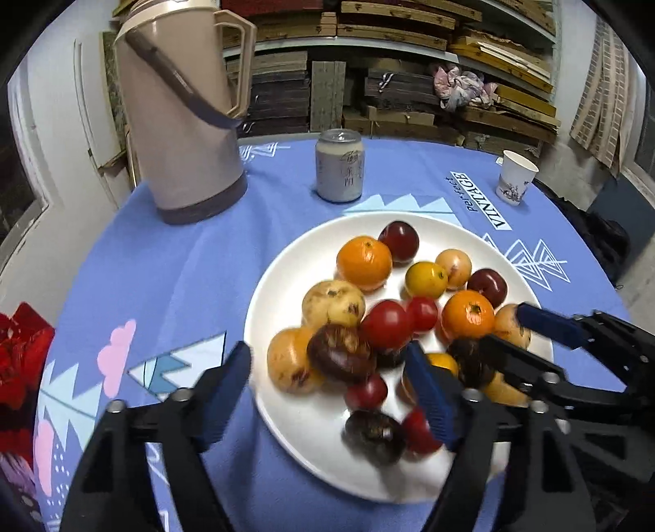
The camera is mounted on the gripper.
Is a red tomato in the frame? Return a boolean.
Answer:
true
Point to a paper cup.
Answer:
(516,182)
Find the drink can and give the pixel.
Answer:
(340,165)
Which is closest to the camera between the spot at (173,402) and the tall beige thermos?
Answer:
The nearer one is the spot at (173,402).
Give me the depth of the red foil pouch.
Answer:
I can't spot any red foil pouch.
